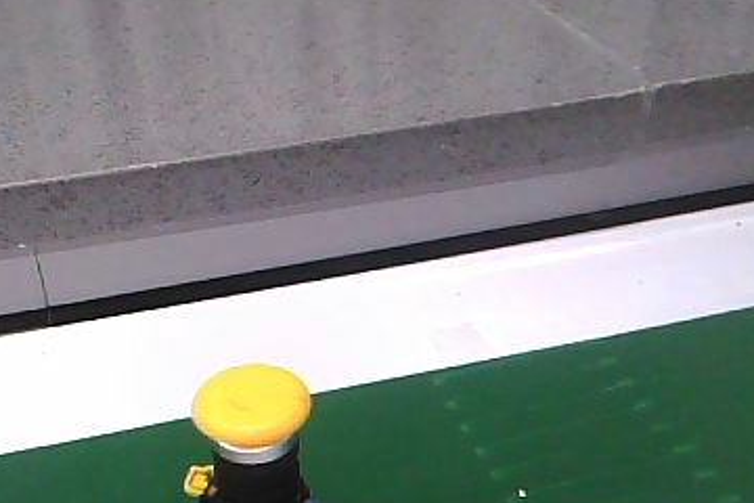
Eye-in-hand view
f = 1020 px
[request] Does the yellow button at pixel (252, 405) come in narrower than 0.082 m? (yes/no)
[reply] Yes
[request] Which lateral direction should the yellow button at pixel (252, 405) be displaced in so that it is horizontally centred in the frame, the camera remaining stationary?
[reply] Right
